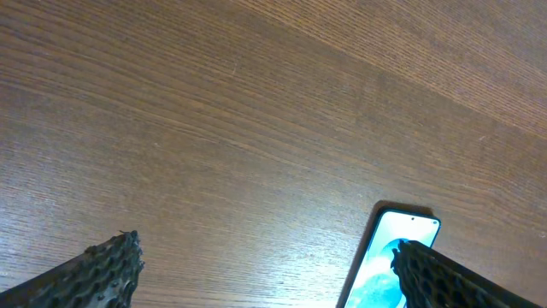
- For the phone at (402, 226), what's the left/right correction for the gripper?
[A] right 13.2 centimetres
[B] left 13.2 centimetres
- [A]
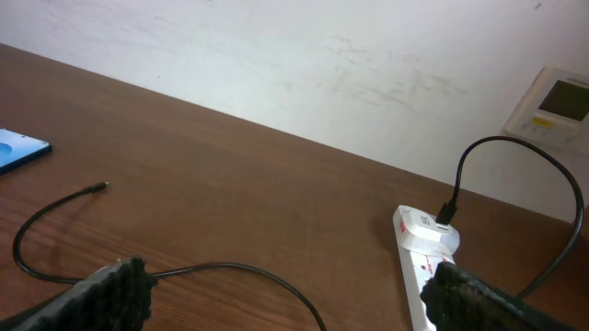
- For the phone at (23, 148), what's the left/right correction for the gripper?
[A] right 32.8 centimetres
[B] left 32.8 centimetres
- [B]
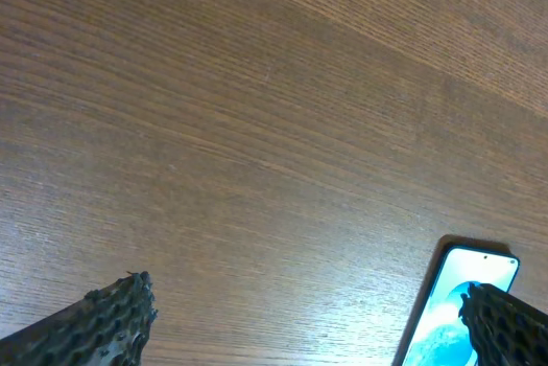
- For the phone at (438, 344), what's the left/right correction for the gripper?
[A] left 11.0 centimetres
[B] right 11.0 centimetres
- [B]
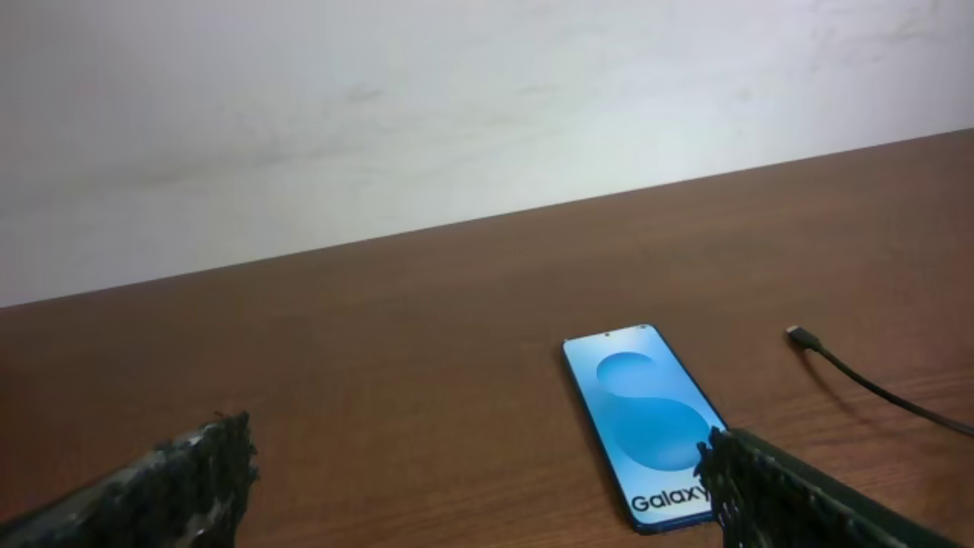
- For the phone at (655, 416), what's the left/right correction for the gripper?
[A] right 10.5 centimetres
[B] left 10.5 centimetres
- [A]
